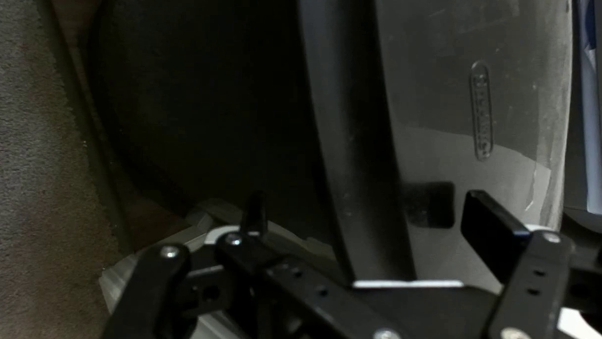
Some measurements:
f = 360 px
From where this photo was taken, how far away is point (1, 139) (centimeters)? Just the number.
50.5
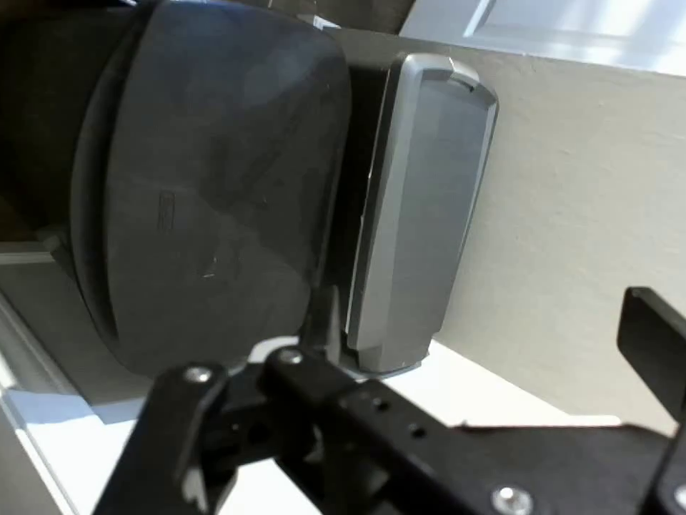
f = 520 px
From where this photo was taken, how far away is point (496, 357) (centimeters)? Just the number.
90.5
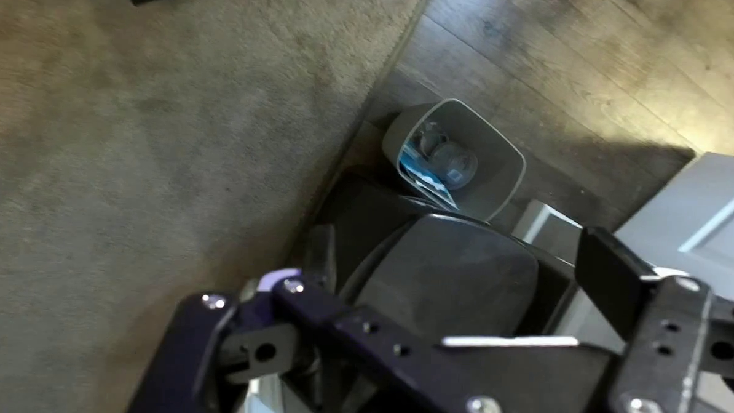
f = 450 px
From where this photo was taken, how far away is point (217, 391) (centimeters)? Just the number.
8.9
